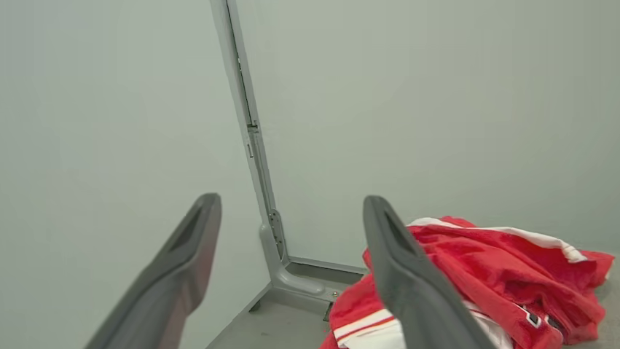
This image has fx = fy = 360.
1. the depth at the spot at pixel 194,218, in centimeters? Reply in plain English.
From the lens, the spot at pixel 194,218 is about 9.1 cm away.
2. What distance is the spot at pixel 419,267 from the camera at, in centimeters? Reply in plain English.
The depth of the spot at pixel 419,267 is 7.9 cm.
3. Taking depth into account, what's the distance between the spot at pixel 97,242 and the spot at pixel 419,267, in centimeters? Reply in plain English.
The distance of the spot at pixel 97,242 from the spot at pixel 419,267 is about 61.9 cm.
